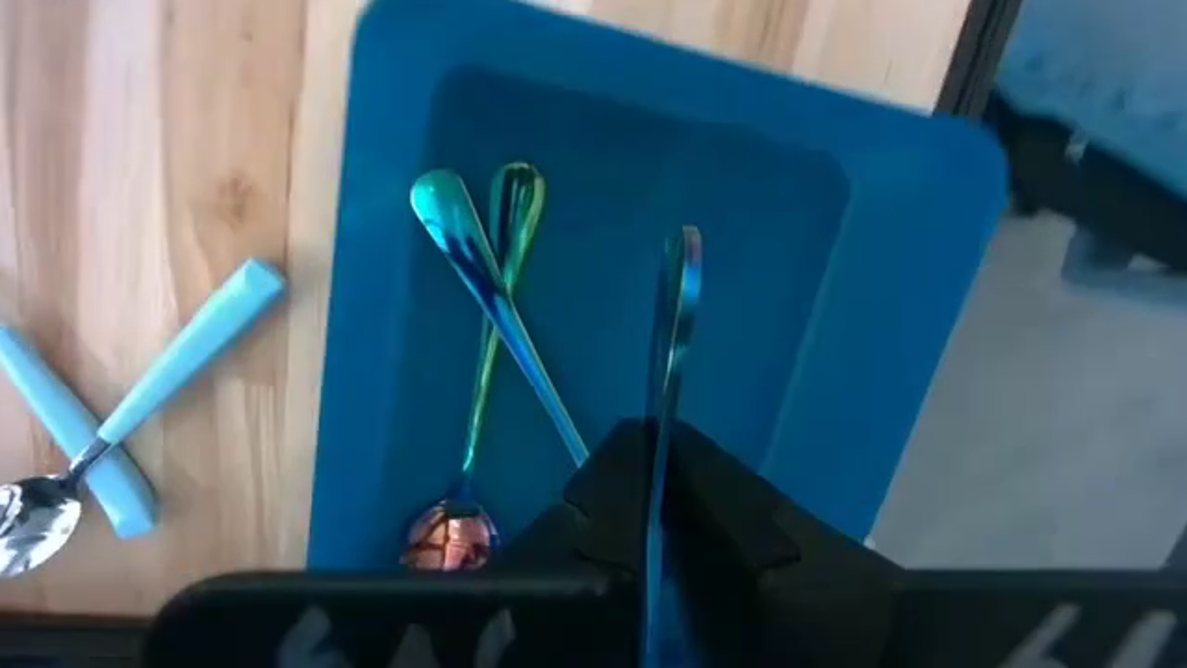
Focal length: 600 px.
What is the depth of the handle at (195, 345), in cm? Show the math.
Physical span ≈ 8.8 cm
Opposite edges: (103, 438), (272, 269)
Span in pixels = √((272 − 103)² + (438 − 269)²) = 239 px
Depth = focal length × physical span / span in pixels = 600 × 8.8 / 239 = 22.1 cm
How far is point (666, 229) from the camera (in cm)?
23.1
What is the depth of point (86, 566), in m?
0.241
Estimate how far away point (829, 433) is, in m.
0.227
